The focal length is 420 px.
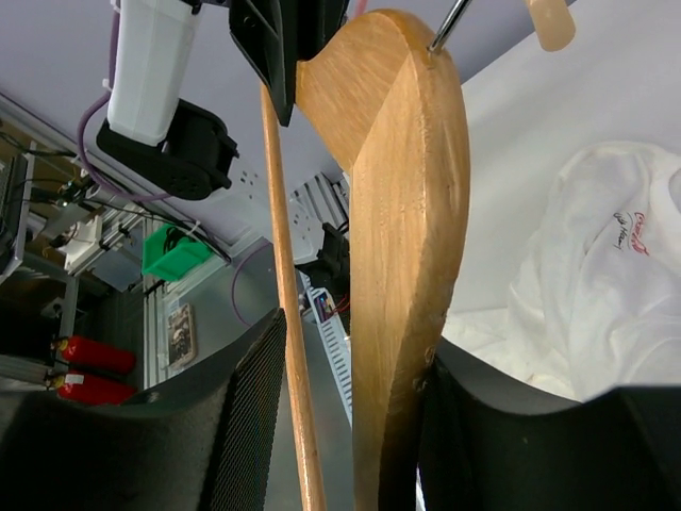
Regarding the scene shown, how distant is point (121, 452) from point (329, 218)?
834 mm

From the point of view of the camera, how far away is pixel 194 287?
1004mm

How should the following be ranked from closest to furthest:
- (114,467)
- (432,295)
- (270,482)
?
(114,467) < (432,295) < (270,482)

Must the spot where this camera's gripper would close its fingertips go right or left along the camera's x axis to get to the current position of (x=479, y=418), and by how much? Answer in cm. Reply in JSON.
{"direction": "right", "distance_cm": 2.2}

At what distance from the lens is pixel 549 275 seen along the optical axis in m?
0.527

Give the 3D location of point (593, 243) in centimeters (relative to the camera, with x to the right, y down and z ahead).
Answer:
(30.4, -2.1, 50.6)

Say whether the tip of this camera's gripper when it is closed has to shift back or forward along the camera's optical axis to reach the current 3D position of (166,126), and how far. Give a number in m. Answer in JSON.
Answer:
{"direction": "forward", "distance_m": 0.256}

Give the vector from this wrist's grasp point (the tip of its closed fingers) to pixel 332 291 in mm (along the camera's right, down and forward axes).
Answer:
(-20, 35, 586)

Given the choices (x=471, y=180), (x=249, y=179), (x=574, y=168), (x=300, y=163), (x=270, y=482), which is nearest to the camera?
(x=249, y=179)

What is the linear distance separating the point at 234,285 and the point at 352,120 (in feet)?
2.812

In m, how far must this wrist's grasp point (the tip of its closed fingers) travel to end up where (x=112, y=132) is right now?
0.367

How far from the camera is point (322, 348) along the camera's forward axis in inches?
28.74

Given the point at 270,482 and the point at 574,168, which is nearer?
the point at 574,168

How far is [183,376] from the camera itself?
8.7 centimetres

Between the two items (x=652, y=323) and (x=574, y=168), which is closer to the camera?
(x=652, y=323)

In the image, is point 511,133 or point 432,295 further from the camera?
point 511,133

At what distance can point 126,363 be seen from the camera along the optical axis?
228.8 cm

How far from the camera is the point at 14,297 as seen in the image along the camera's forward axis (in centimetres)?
223.2

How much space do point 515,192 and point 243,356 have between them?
2.180 ft

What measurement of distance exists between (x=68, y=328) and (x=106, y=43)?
6.770 ft

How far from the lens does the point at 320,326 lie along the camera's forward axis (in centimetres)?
75.5

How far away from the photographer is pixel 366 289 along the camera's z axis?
0.349ft

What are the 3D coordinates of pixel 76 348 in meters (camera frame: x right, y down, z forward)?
(-1.360, 0.448, 2.088)

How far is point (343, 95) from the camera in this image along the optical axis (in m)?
0.124

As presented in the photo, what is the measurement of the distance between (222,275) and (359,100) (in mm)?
906

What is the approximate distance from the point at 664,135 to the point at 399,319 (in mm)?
697

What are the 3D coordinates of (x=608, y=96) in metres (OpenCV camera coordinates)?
(0.426, -0.265, 0.667)
